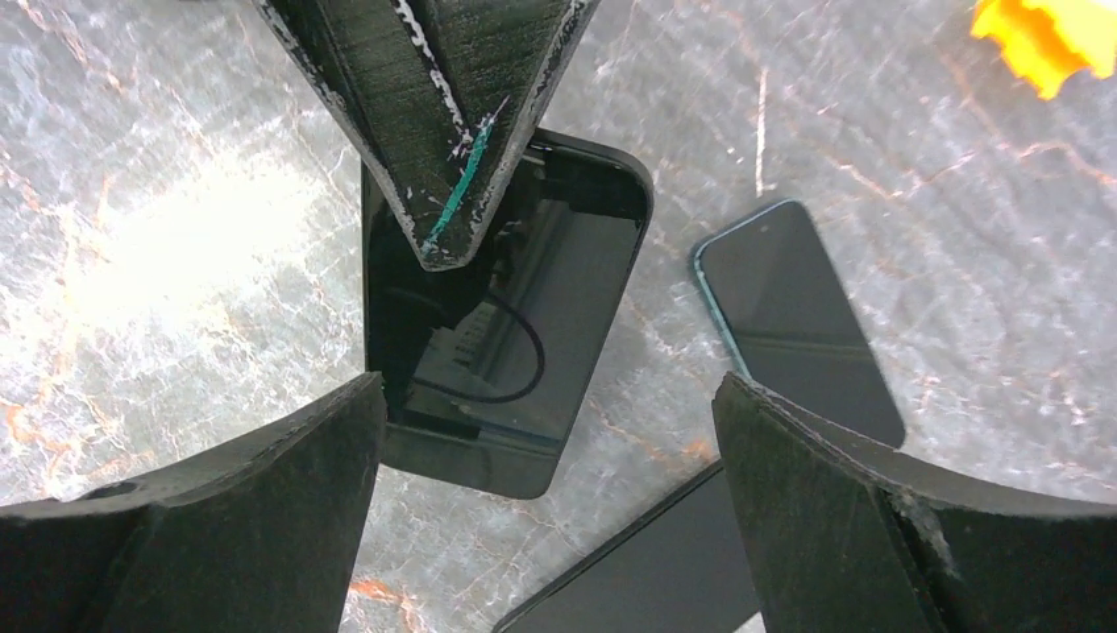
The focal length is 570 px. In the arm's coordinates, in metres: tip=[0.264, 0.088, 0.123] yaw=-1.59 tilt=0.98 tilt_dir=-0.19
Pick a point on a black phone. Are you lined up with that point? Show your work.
Black phone: pixel (661, 583)
Going straight down, the gripper lands at: (532, 379)
Offset right in the picture ≈ 0.080 m
Offset up in the picture ≈ -0.099 m
Picture right, in the arm's axes = (cos(yaw), sin(yaw)) = (cos(-1.59), sin(-1.59)) = (-0.019, -1.000)
Picture up, in the arm's axes = (-sin(yaw), cos(yaw)) = (1.000, -0.019)
Move = offset right · picture right + offset up · picture up = 0.080 · (-0.019, -1.000) + (-0.099) · (1.000, -0.019) = (-0.101, -0.078) m
Target = tip + move = (0.264, 0.088) + (-0.101, -0.078) = (0.163, 0.010) m
Length of the move = √((-0.101)² + (-0.078)²) = 0.128 m
Lined up (within 0.02 m)? 0.128 ≥ 0.02, so no
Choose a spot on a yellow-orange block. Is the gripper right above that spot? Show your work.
Yellow-orange block: pixel (1053, 33)
Going straight down, the gripper lands at: (532, 379)
Offset right in the picture ≈ 0.308 m
Offset up in the picture ≈ 0.188 m
Picture right, in the arm's axes = (cos(yaw), sin(yaw)) = (cos(-1.59), sin(-1.59)) = (-0.019, -1.000)
Picture up, in the arm's axes = (-sin(yaw), cos(yaw)) = (1.000, -0.019)
Move = offset right · picture right + offset up · picture up = 0.308 · (-0.019, -1.000) + 0.188 · (1.000, -0.019) = (0.182, -0.312) m
Target = tip + move = (0.264, 0.088) + (0.182, -0.312) = (0.446, -0.224) m
Length of the move = √(0.182² + (-0.312)²) = 0.361 m
Lined up (within 0.02 m)? 0.361 ≥ 0.02, so no
